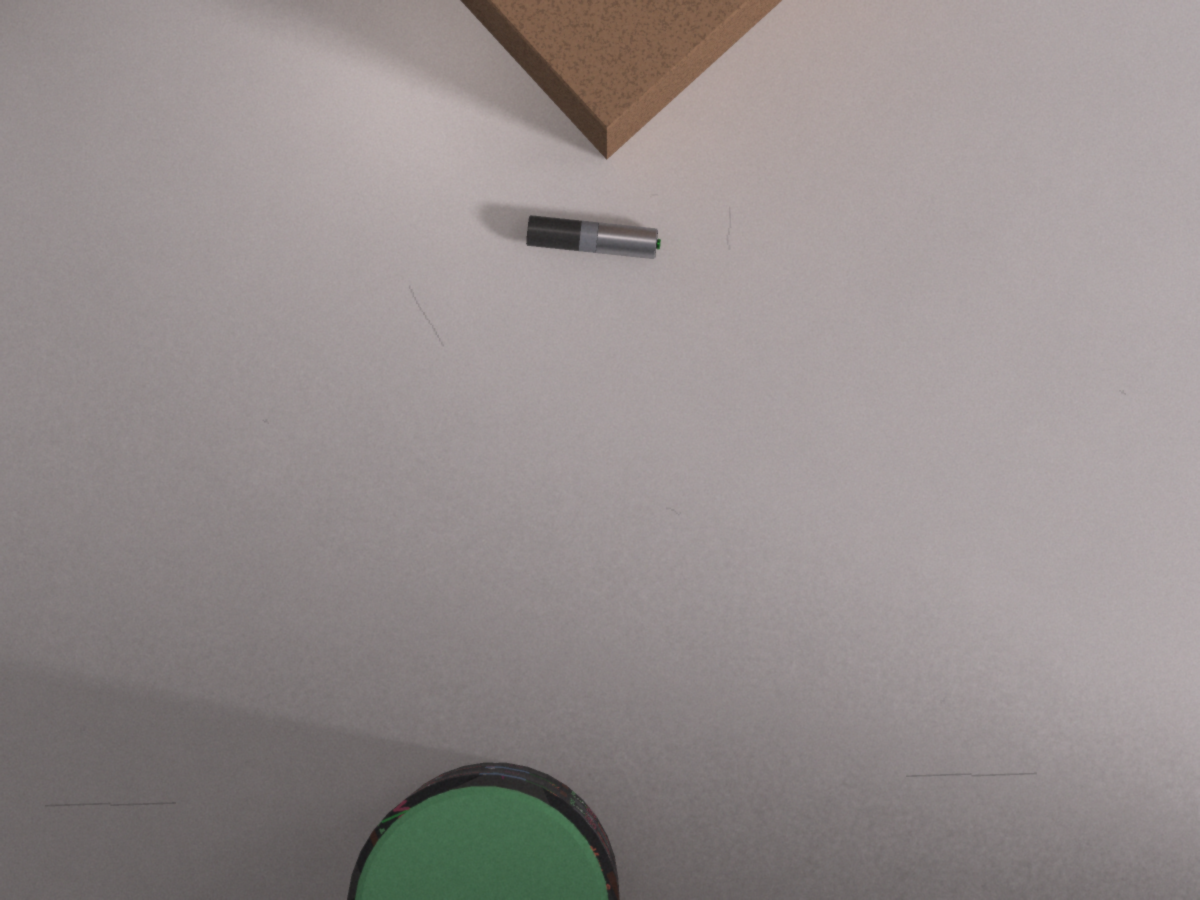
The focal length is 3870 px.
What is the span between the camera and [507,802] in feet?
3.83

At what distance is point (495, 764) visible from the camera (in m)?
1.28

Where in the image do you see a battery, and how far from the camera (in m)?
(592, 237), 1.309 m

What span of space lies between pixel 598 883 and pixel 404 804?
2.61 inches

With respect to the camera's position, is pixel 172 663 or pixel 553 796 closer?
pixel 553 796

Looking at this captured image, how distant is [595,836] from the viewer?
118.6cm

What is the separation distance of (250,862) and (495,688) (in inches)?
4.00

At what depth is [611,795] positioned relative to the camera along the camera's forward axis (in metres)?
1.31

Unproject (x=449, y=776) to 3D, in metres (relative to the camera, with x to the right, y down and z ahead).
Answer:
(-0.047, 0.103, 1.215)

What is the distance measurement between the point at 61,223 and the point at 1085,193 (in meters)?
0.35

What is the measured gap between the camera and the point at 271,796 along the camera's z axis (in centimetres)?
131.0

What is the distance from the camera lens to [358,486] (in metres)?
1.31

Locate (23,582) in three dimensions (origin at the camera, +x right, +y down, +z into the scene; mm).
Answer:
(-196, 45, 1314)

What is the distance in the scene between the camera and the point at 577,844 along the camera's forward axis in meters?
1.17

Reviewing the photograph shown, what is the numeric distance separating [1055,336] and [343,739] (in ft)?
0.91

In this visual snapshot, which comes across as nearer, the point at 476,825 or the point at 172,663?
the point at 476,825

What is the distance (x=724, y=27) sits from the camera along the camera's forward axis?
1.25 metres

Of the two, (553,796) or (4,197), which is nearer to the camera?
(553,796)
